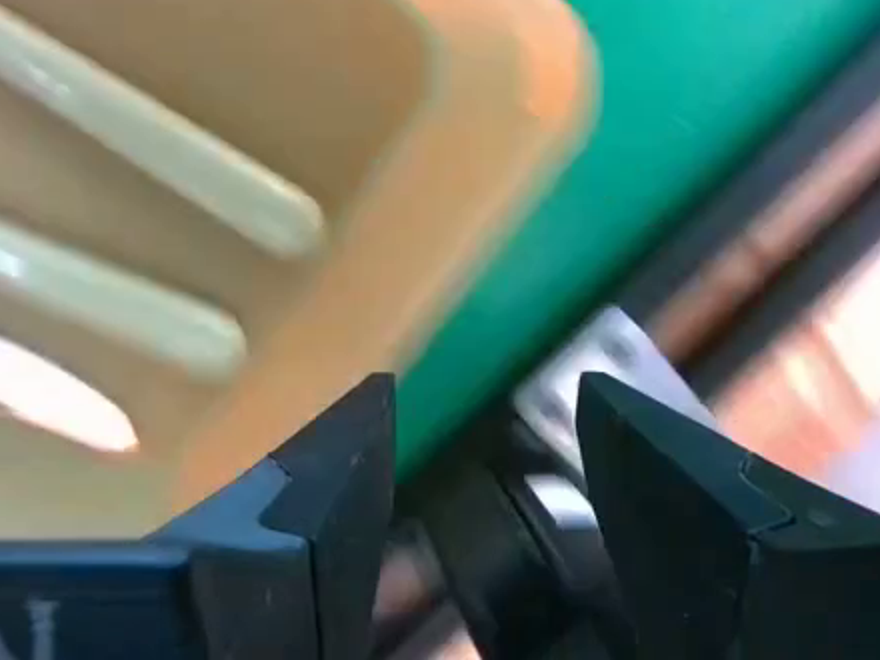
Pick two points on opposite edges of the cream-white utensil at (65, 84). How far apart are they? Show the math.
True span ≈ 1.5 cm
Edges: (50, 109), (83, 57)
Span in the image = √((83 − 50)² + (109 − 57)²) = 62 px
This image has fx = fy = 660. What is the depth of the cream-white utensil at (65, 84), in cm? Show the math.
Distance = focal length × true span ÷ span in the image = 660 × 1.5 ÷ 62 = 16.0 cm
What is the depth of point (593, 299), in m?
0.233
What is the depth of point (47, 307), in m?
0.177
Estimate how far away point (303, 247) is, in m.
0.191
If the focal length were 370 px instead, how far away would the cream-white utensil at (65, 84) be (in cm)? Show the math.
Distance = focal length × true span ÷ span in the image = 370 × 1.5 ÷ 62 = 9.0 cm
